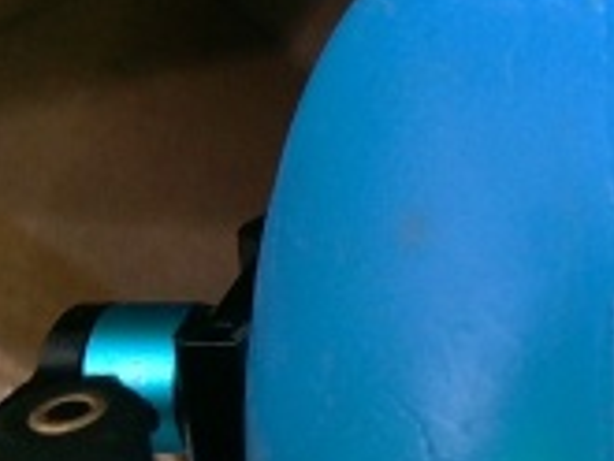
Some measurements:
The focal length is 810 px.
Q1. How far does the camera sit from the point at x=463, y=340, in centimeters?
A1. 6.1 centimeters

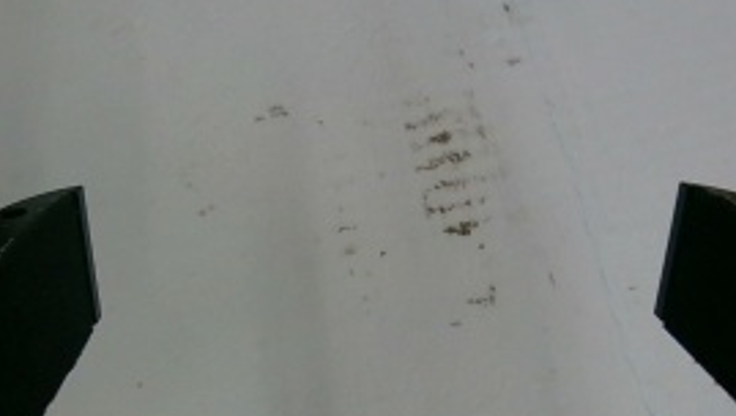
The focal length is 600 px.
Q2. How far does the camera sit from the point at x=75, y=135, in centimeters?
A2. 26.3 centimeters

